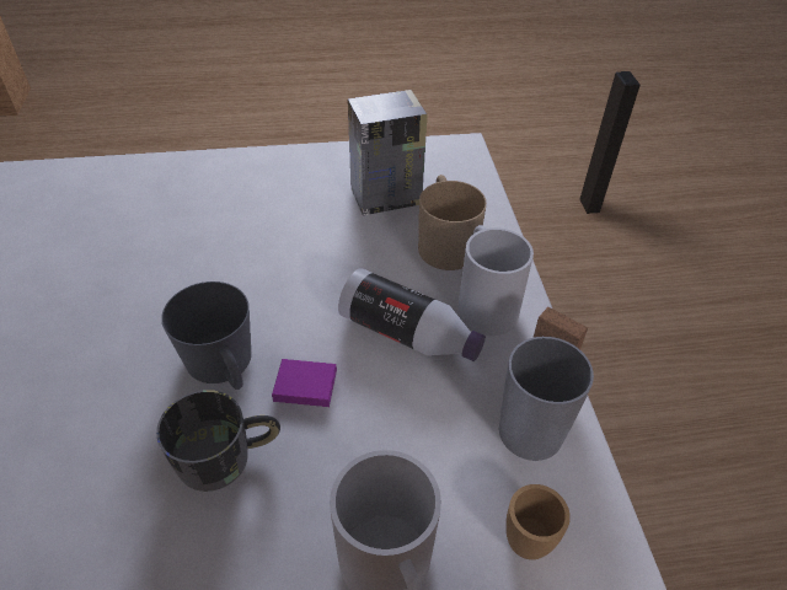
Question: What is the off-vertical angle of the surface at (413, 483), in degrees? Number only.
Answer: 1

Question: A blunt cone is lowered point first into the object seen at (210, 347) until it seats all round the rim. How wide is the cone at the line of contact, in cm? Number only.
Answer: 8.3

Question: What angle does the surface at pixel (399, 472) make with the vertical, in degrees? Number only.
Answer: 1

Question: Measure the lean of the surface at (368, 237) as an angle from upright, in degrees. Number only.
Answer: 90

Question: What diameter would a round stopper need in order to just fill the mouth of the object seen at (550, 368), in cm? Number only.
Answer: 6.9

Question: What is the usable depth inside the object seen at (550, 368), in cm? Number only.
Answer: 10.2

